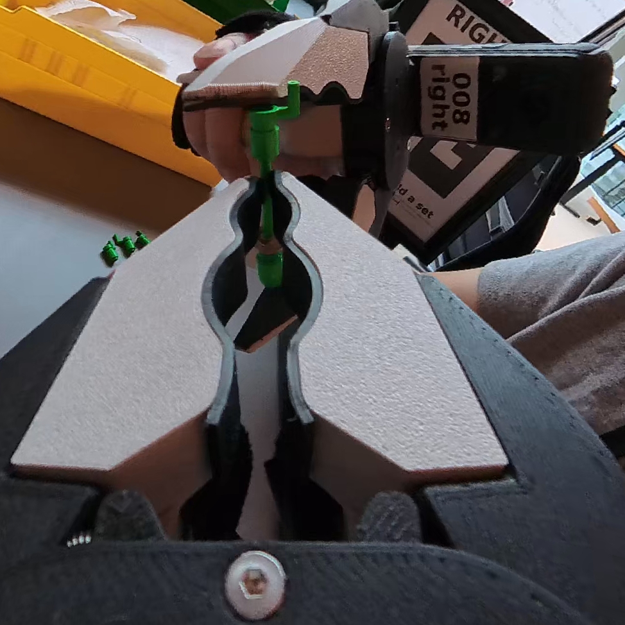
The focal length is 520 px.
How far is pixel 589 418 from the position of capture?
370 millimetres

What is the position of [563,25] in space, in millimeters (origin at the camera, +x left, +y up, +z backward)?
(-1671, 1944, -3310)

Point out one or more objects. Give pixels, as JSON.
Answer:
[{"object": "thin green lego stem", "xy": [269, 224]}]

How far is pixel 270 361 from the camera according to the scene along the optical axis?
1.579 ft

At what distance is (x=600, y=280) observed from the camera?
40.3cm

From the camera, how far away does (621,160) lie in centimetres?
472.9

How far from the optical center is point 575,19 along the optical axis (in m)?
3.296

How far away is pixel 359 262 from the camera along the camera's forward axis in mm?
99

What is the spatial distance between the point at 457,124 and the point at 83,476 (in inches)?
9.05

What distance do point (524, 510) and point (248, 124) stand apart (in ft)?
0.651

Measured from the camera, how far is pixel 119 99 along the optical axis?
0.453 meters

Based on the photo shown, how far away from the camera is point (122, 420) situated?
7.2 centimetres

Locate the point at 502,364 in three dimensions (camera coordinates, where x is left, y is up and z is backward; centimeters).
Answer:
(-2.8, -0.6, -8.3)
